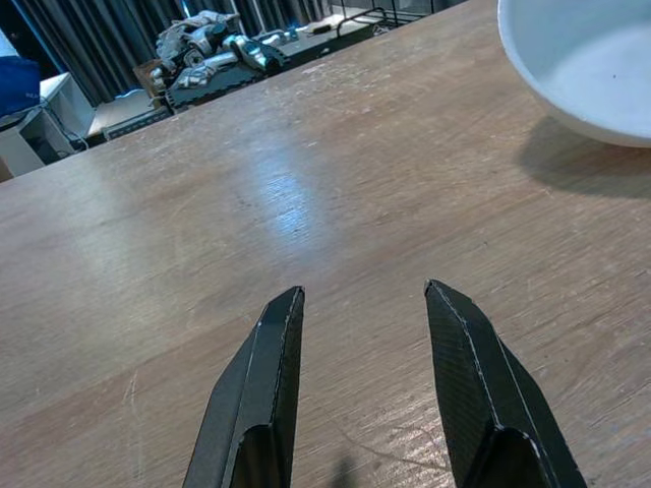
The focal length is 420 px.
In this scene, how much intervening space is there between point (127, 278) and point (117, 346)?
0.179ft

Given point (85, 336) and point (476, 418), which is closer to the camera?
point (476, 418)

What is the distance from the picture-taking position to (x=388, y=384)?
147 millimetres

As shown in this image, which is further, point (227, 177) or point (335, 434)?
point (227, 177)

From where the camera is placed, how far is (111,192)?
353mm

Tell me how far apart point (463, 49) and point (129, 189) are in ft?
1.098

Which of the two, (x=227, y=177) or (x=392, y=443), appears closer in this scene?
(x=392, y=443)

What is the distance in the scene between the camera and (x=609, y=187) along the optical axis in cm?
19.5

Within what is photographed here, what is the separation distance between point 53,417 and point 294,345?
0.148 metres

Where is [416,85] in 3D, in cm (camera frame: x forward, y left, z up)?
(35.9, -7.5, 13.5)

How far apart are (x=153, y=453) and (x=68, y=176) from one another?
1.215 ft

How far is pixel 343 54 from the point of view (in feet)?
1.682

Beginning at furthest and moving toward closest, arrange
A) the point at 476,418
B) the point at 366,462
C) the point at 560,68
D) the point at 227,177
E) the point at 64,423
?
the point at 227,177 > the point at 560,68 > the point at 64,423 > the point at 366,462 > the point at 476,418

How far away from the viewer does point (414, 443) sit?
129 millimetres

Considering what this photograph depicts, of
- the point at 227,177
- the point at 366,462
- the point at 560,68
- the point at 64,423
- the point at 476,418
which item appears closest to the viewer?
the point at 476,418

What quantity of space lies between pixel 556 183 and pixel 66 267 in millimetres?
296

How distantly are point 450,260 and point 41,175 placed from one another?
468 mm

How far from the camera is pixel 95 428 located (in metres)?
0.165

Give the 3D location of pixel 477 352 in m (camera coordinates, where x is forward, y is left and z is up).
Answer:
(0.078, -0.028, -0.021)

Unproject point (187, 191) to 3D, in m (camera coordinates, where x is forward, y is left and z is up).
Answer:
(0.312, 0.106, 0.038)

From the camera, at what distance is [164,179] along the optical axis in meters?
0.346

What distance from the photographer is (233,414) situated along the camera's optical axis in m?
0.069

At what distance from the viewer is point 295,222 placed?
241 millimetres
